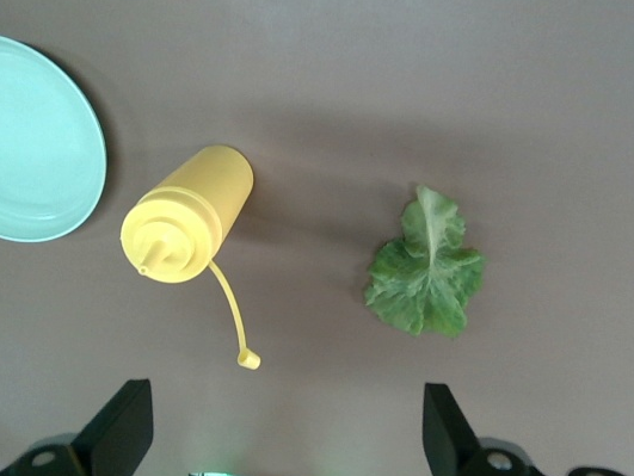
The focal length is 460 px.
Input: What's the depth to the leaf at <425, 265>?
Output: Roughly 46.2 cm.
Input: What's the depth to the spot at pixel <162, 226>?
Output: Roughly 29.3 cm.
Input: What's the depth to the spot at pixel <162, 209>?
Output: Roughly 29.7 cm.
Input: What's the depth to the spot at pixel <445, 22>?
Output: Roughly 38.5 cm.
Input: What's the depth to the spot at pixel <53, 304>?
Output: Roughly 53.4 cm.
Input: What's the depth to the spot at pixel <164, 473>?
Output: Roughly 63.2 cm.
